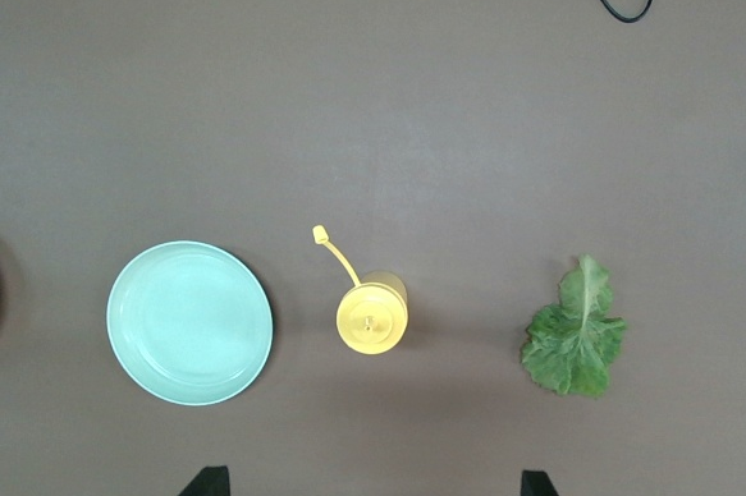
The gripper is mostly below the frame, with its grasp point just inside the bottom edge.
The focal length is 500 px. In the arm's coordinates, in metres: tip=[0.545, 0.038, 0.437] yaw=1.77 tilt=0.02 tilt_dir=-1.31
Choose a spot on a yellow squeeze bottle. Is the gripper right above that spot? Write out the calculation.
Yellow squeeze bottle: pixel (371, 315)
Where the gripper would land: (409, 309)
Error right in the picture ≈ -0.029 m
Error up in the picture ≈ 0.017 m
Picture right, in the arm's axes = (cos(yaw), sin(yaw)) = (cos(1.77), sin(1.77)) = (-0.198, 0.980)
Picture up, in the arm's axes = (-sin(yaw), cos(yaw)) = (-0.980, -0.198)
Move = error right × picture right + error up × picture up = -0.029 × (-0.198, 0.980) + 0.017 × (-0.980, -0.198) = (-0.011, -0.032) m
Goal = tip + move = (0.545, 0.038) + (-0.011, -0.032) = (0.534, 0.006) m
Distance to move = √((-0.011)² + (-0.032)²) = 0.034 m
Lined up (within 0.02 m)? 0.034 ≥ 0.02, so no
